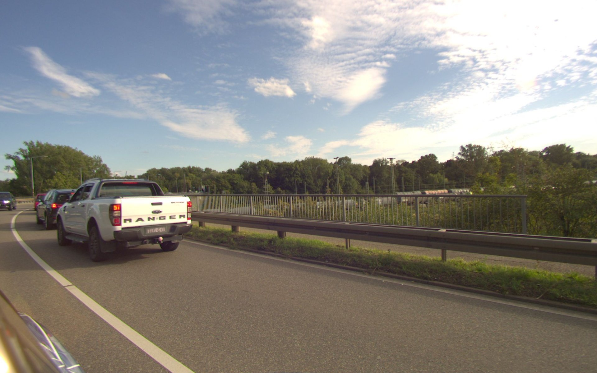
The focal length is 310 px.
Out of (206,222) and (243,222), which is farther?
(206,222)

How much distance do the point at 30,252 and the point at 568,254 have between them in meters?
11.0

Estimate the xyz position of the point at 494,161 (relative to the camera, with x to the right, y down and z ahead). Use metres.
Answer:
(7.81, -0.91, 12.06)

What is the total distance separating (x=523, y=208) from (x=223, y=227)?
7926 millimetres

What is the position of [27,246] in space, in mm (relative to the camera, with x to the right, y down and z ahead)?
(-7453, 1660, 8675)

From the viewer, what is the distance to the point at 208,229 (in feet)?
33.2

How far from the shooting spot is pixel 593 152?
22.6ft

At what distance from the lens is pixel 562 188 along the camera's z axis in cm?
719

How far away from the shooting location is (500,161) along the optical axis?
39.2 ft

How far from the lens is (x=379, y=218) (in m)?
10.4

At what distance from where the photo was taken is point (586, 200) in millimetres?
7586

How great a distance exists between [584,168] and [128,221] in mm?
9849

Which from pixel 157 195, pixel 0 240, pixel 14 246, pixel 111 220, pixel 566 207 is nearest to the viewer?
pixel 111 220

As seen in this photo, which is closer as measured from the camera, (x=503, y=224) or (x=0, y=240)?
(x=503, y=224)

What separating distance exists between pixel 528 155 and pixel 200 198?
14.9 metres

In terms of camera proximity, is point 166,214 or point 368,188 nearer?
point 166,214

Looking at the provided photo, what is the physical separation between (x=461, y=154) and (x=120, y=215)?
12428mm

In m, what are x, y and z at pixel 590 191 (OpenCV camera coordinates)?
(6.45, 0.13, 6.74)

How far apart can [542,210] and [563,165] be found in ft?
3.64

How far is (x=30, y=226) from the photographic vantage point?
14.0m

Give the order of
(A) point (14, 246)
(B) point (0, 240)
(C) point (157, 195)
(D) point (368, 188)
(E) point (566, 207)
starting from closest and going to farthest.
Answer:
1. (C) point (157, 195)
2. (E) point (566, 207)
3. (A) point (14, 246)
4. (B) point (0, 240)
5. (D) point (368, 188)

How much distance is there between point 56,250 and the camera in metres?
8.06

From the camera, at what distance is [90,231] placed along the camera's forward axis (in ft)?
22.0
